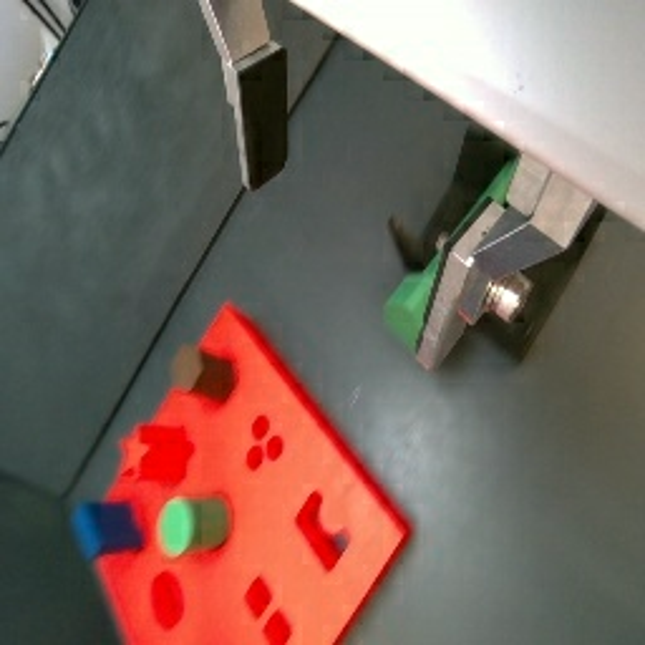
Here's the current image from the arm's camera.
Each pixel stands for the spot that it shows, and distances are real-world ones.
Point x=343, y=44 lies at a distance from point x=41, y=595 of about 0.56 m.
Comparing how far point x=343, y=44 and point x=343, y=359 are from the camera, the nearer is point x=343, y=359.
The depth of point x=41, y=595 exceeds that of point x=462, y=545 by 0.09 m.
